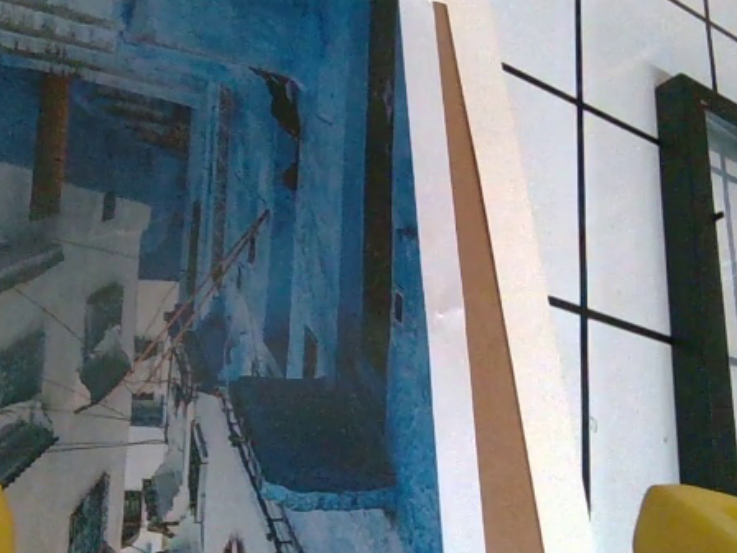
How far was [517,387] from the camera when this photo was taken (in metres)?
0.24

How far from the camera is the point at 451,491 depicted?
0.690 ft

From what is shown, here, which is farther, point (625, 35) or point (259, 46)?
point (625, 35)

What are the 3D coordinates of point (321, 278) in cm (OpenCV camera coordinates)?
(-1.5, 0.1, 20.7)

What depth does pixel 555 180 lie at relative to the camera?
27.9 cm

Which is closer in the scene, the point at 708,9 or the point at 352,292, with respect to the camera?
the point at 352,292

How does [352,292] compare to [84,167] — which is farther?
[352,292]

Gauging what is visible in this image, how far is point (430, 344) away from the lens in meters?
0.22

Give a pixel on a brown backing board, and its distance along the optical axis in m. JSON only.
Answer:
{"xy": [482, 308], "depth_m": 0.238}

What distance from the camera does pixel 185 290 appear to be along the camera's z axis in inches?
7.23

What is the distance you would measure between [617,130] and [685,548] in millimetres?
258

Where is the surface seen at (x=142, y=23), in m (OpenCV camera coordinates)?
(-0.072, -0.080, 0.200)

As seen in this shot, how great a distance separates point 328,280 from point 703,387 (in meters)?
0.17

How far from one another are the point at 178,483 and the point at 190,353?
0.115 feet

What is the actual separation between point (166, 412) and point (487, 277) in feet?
0.41

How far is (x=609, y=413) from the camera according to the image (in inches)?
10.14

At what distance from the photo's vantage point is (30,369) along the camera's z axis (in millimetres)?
158

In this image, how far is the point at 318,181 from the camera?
21.7 centimetres
